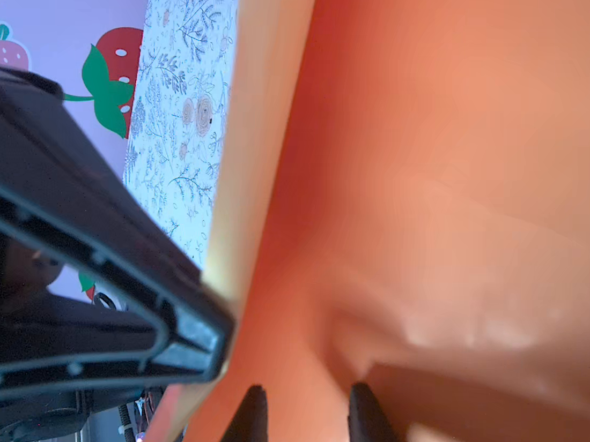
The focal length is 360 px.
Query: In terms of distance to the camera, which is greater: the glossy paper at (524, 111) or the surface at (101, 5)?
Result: surface at (101, 5)
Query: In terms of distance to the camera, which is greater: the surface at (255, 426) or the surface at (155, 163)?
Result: surface at (155, 163)
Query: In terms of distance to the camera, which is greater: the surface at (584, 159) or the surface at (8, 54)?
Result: surface at (8, 54)
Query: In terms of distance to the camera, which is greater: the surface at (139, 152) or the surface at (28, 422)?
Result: surface at (139, 152)
